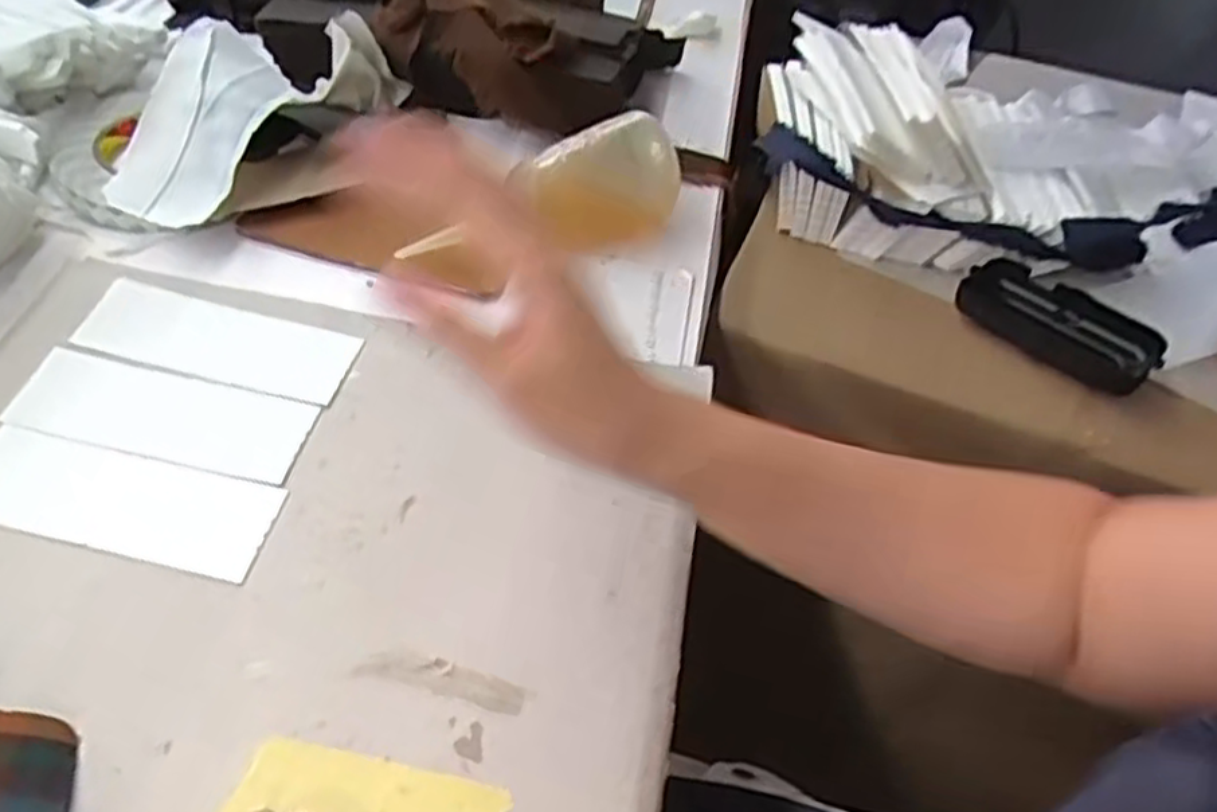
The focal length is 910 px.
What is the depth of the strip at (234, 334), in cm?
48.6
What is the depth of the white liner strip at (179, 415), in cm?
45.2
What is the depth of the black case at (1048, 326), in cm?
54.4
